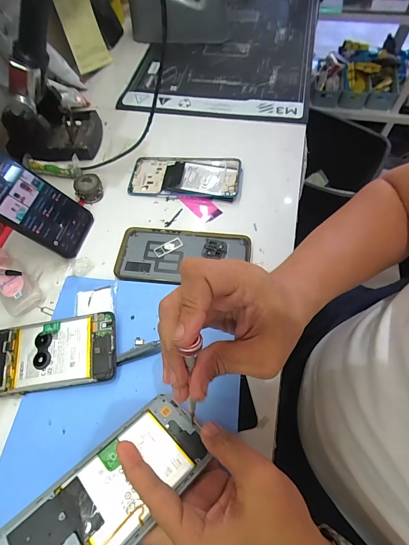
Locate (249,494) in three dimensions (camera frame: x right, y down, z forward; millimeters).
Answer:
(30, 150, 204)

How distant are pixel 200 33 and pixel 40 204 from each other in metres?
0.647

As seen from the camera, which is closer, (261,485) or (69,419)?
(261,485)

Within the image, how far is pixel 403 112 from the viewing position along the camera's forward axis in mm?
1258

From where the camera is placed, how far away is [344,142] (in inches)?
38.16

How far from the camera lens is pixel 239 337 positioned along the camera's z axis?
8.69 inches

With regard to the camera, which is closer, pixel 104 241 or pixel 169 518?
pixel 169 518

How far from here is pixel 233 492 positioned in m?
0.215

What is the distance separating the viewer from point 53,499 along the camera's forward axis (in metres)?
0.226

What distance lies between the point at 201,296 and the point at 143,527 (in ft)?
0.584

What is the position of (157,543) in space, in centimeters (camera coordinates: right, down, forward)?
(-3.4, 19.7, 21.6)

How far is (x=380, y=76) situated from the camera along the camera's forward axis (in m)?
1.262

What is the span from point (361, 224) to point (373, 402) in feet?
0.584

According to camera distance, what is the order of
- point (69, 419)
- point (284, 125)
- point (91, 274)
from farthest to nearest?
1. point (284, 125)
2. point (91, 274)
3. point (69, 419)

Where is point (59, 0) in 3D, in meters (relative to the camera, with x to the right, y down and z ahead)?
(-0.272, -0.508, 0.562)

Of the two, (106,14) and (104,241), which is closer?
(104,241)

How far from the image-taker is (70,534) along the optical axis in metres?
0.210

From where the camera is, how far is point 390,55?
1.291 meters

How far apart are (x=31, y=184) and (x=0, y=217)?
5.7 centimetres

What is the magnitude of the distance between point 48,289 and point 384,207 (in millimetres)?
405

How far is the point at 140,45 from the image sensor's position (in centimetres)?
70.9

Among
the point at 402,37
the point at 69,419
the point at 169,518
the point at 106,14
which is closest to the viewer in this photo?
the point at 169,518

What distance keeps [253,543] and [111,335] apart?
0.209 meters
